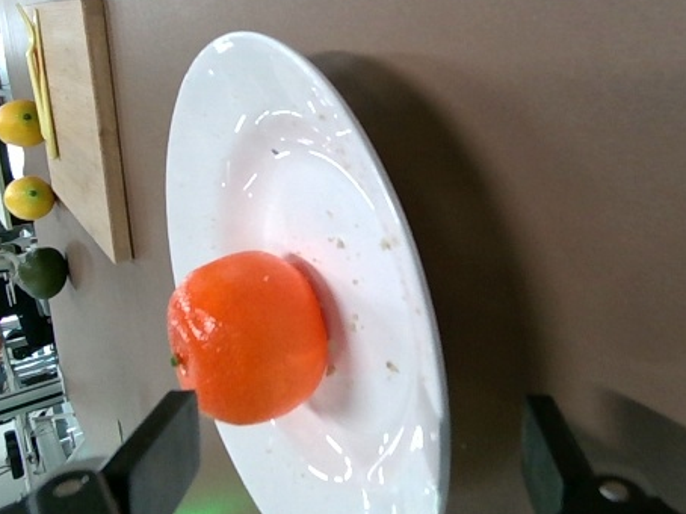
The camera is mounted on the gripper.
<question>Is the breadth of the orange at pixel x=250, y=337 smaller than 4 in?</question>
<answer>Yep</answer>
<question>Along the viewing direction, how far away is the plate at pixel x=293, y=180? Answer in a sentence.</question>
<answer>The plate at pixel x=293, y=180 lies at roughly 25.3 cm from the camera.</answer>
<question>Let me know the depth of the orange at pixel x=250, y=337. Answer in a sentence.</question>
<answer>The orange at pixel x=250, y=337 sits 22.6 cm from the camera.</answer>
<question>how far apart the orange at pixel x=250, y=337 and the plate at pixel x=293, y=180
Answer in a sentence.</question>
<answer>The 3D distance between the orange at pixel x=250, y=337 and the plate at pixel x=293, y=180 comes to 6.8 cm.</answer>
